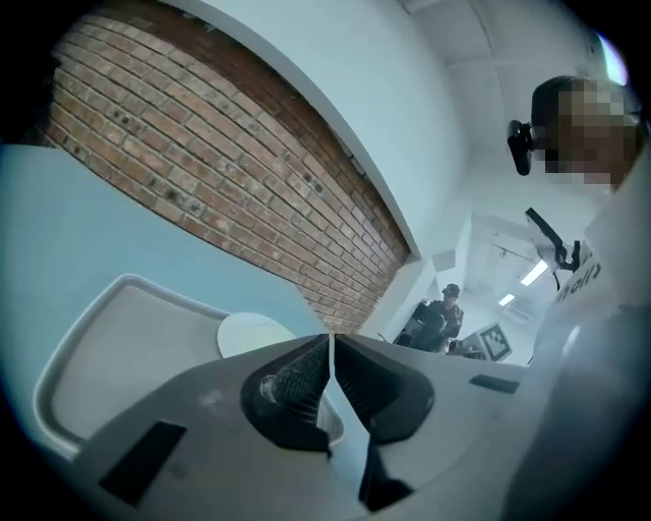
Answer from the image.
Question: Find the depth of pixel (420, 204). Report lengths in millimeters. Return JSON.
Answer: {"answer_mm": 927}

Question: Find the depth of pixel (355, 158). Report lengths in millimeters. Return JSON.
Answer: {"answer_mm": 696}

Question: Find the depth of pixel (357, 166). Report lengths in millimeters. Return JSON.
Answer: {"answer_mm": 723}

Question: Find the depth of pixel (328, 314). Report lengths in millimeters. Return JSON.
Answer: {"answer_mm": 1016}

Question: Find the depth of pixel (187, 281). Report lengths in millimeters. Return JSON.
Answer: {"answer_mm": 256}

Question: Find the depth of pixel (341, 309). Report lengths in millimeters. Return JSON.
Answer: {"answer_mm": 1076}

